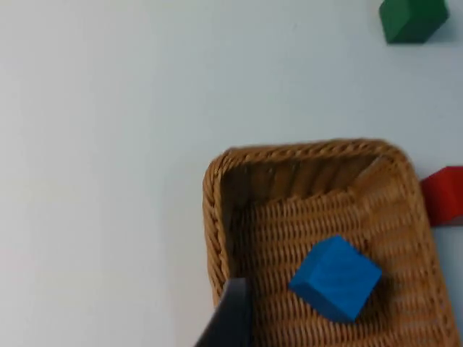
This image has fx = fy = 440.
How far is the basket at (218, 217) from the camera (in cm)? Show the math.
Actual size ≈ 20.3 cm
Edge pixels: (205, 242), (434, 242)
Size in pixels = 434 − 205 = 229 px
Distance = focal length × actual size / size in pixels = 440 × 20.3 / 229 = 39.0 cm
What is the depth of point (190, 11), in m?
0.50
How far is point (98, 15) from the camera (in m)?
0.47
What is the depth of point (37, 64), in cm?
44.3
